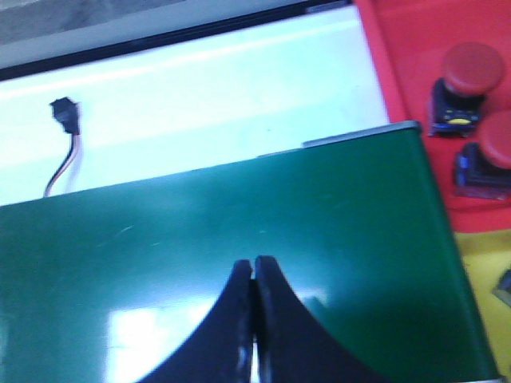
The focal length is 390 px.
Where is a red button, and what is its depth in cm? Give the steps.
Pixel: (473, 68)
Opposite edges: (473, 42), (473, 95)
Size in the image = 95 - 42 = 53 px
Physical size ≈ 3.7 cm
Distance from the camera = focal length × physical size / size in the image = 390 × 3.7 / 53 = 27.2 cm
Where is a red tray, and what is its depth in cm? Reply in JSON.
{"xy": [410, 33], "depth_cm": 36.2}
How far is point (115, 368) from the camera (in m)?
0.243
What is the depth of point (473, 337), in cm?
21.3
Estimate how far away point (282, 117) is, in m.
0.359
